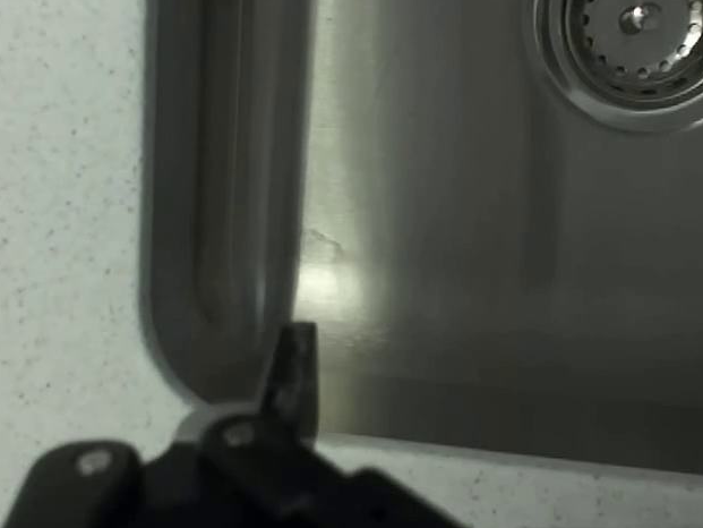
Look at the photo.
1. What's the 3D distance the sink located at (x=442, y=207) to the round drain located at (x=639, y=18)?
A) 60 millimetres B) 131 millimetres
B
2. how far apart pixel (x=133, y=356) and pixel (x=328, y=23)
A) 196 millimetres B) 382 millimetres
A
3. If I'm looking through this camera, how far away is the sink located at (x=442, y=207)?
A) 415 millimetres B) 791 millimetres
A
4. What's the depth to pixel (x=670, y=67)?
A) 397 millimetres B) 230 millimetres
A
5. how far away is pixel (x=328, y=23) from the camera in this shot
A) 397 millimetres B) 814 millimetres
A
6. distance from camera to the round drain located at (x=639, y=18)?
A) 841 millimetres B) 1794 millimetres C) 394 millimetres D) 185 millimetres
C
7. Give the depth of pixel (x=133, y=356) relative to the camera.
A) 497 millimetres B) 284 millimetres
B
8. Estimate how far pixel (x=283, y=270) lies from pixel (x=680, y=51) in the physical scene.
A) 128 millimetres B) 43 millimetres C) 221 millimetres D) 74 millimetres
C
